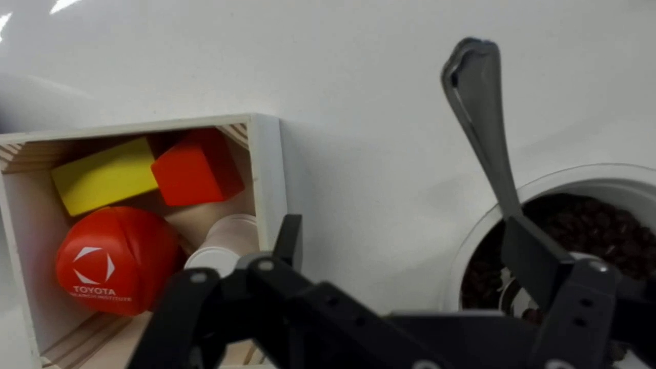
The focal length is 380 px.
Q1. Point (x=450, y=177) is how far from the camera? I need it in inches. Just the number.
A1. 9.2

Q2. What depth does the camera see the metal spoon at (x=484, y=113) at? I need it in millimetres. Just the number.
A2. 149

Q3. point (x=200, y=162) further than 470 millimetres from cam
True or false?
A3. False

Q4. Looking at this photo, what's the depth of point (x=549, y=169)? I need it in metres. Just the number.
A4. 0.231

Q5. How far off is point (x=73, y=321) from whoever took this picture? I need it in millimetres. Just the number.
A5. 219

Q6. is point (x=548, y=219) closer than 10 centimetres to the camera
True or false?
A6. False

